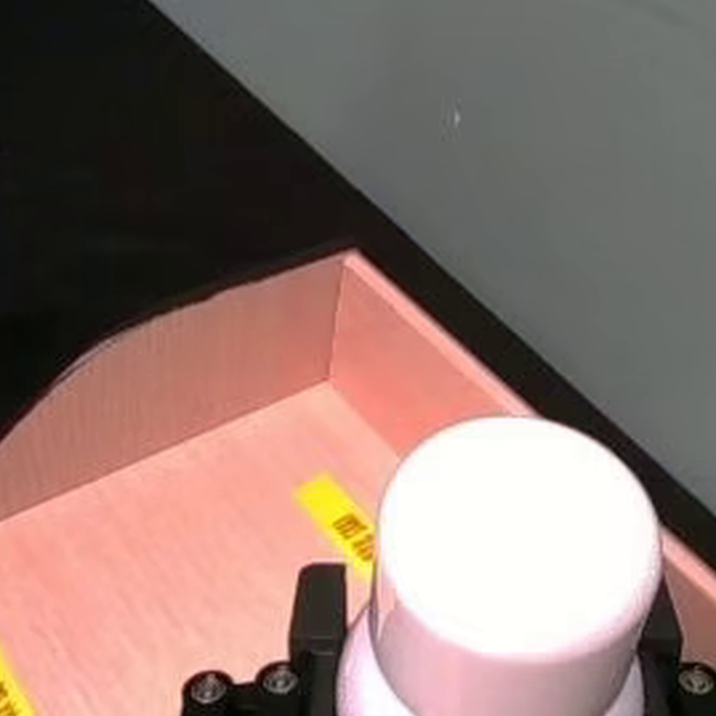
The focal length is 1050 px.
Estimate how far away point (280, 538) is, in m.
0.301
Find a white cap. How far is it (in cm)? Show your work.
Position in the image: (520, 562)
Endpoints: (378, 538), (638, 625)
Span in the image = √((638 - 378)² + (625 - 538)²) = 274 px
Real span ≈ 3.0 cm
Depth = focal length · real span / span in the image = 1050 · 3.0 / 274 = 11.5 cm
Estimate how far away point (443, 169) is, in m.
0.546
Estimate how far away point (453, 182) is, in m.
0.543
